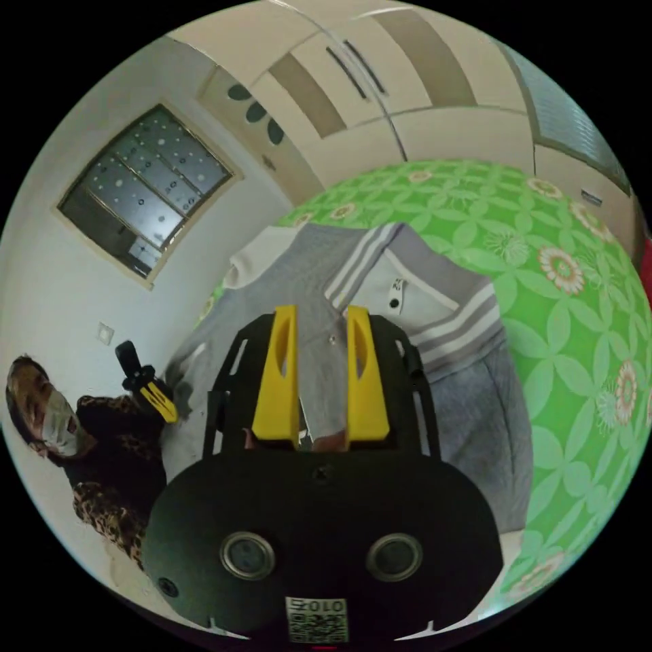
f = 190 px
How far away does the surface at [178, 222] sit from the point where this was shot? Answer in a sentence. It's 131.9 centimeters away.
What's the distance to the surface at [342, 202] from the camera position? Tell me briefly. Close to 41.1 centimeters.
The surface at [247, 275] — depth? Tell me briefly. 43.2 centimeters from the camera.
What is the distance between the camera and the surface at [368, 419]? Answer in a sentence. I'd say 6.4 centimeters.
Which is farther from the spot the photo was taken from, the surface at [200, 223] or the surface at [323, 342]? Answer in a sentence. The surface at [200, 223] is farther.
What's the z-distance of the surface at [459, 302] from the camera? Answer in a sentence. It's roughly 16.5 centimeters from the lens.
